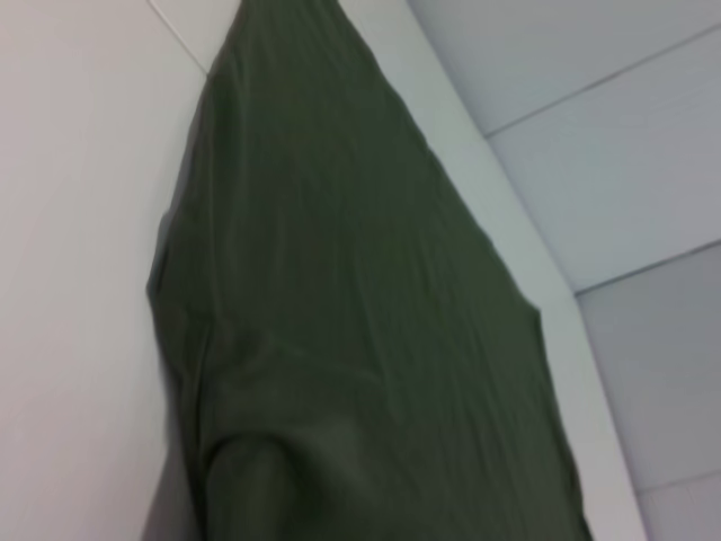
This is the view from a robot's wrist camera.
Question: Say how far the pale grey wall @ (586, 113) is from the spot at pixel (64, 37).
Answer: I get 82.4 cm.

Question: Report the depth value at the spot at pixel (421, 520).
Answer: I'd say 32.4 cm.

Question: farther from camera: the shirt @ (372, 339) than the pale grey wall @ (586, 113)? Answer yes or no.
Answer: No.

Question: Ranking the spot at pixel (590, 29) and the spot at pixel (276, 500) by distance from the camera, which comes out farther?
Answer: That would be the spot at pixel (590, 29).

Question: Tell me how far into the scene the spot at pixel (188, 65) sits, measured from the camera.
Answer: About 30.5 cm.

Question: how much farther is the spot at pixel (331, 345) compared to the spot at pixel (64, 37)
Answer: Roughly 7.9 cm.

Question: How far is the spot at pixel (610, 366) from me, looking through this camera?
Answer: 104.5 cm, roughly.

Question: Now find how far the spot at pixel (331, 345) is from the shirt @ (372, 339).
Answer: That's roughly 4.9 cm.

